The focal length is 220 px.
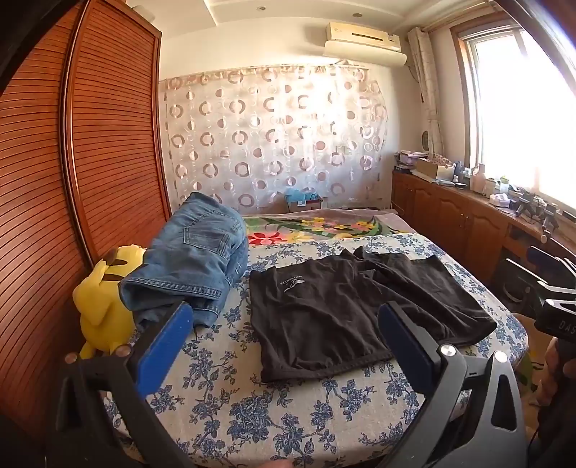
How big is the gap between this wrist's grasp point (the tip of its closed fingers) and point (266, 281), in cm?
27.6

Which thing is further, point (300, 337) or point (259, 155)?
point (259, 155)

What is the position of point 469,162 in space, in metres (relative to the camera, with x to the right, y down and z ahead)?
(1.648, -0.694, 1.392)

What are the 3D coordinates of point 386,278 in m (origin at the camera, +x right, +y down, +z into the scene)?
(0.188, 0.073, 0.381)

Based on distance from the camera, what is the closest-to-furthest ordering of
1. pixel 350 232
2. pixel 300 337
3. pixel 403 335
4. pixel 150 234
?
1. pixel 403 335
2. pixel 300 337
3. pixel 150 234
4. pixel 350 232

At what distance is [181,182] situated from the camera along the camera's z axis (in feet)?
6.727

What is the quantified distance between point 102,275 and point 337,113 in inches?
86.69

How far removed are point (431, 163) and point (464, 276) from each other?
5.346ft

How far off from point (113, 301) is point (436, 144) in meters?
2.566

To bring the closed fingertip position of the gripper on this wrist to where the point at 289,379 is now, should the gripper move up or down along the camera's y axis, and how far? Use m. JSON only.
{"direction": "down", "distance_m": 0.135}

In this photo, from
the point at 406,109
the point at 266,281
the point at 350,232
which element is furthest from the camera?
the point at 406,109

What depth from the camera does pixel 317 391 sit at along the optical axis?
21.2 centimetres

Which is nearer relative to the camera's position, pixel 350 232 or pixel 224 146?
pixel 350 232

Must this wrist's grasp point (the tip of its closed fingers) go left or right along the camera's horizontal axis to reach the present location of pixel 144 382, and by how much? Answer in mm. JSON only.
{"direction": "left", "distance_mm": 50}

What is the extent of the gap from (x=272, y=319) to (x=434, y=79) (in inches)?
99.15

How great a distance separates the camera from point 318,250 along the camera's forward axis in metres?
0.525

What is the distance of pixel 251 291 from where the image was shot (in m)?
0.382

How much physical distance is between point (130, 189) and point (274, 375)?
3.410ft

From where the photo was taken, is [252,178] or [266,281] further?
[252,178]

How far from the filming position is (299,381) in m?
0.226

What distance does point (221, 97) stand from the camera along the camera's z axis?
5.725 feet

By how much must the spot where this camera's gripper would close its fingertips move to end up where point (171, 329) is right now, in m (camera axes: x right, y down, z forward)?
(-0.052, 0.006, -0.046)

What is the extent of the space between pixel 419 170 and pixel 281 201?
4.622 feet

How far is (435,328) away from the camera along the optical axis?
25.5cm

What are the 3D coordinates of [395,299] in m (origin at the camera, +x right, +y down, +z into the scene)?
(0.181, 0.100, 0.327)

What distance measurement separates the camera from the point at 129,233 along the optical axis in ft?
2.737

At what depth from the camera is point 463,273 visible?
1.240ft
